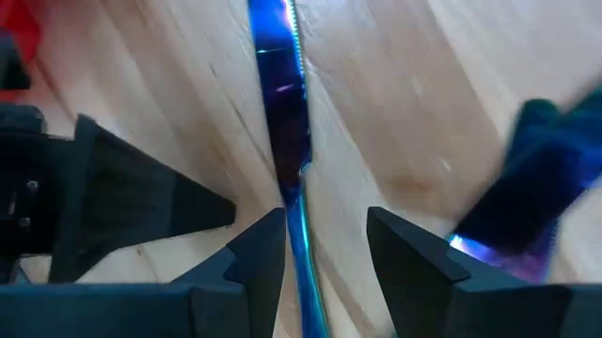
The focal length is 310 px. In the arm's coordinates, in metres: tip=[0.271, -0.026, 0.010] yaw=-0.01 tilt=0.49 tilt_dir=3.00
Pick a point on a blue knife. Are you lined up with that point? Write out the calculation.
Blue knife: pixel (283, 141)
Where the gripper would land: (349, 203)
Error right in the image ~ -0.029 m
Error up in the image ~ 0.023 m
Image right, in the arm's axes = (cos(yaw), sin(yaw)) = (cos(-0.01), sin(-0.01)) = (1.000, -0.010)
Image up, in the arm's axes = (-sin(yaw), cos(yaw)) = (0.010, 1.000)
Move = error right * image right + error up * image up = -0.029 * (1.000, -0.010) + 0.023 * (0.010, 1.000) = (-0.029, 0.023) m
Goal = tip + move = (0.271, -0.026) + (-0.029, 0.023) = (0.242, -0.003) m
Length of the move = sqrt((-0.029)**2 + 0.023**2) = 0.037 m
Lined up (within 0.02 m)? 0.037 >= 0.02, so no
